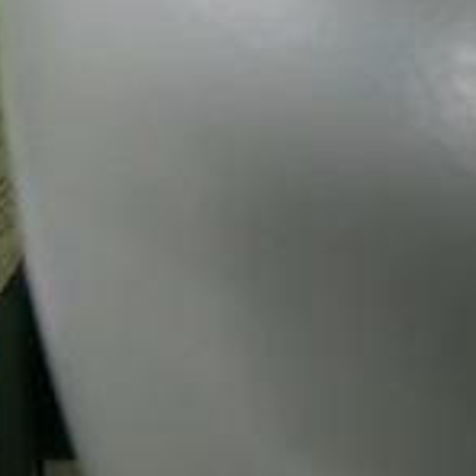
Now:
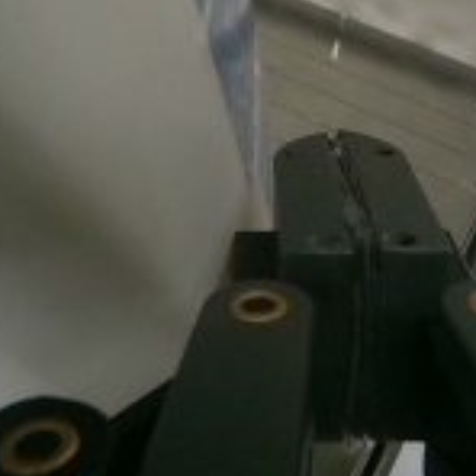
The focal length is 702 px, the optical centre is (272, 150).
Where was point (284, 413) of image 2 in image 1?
on the gripper
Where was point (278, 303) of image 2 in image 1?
on the gripper
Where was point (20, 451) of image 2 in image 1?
on the gripper
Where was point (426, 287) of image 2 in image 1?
on the gripper
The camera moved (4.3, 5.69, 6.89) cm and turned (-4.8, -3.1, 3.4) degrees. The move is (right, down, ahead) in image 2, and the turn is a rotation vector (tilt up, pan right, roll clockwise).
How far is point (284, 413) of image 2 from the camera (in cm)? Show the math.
In image 1: it moves with the camera, so can't triangulate
Depth by eye ≈ 5.6 cm
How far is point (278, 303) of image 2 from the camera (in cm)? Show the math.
In image 1: it moves with the camera, so can't triangulate
Depth by eye ≈ 7.2 cm
